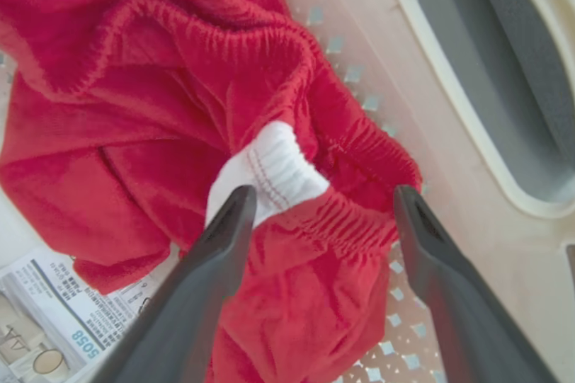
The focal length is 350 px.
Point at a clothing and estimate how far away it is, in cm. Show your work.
Position in the image: (158, 117)
Edges: (25, 217), (290, 14)
Span in the image = √((290 - 25)² + (217 - 14)²) = 334 px
Real span ≈ 11.7 cm
Distance = focal length · real span / span in the image = 350 · 11.7 / 334 = 12.3 cm
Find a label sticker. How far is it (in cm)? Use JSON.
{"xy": [23, 337], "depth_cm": 13.8}
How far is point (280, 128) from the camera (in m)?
0.091
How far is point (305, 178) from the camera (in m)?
0.091
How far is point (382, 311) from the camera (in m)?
0.137
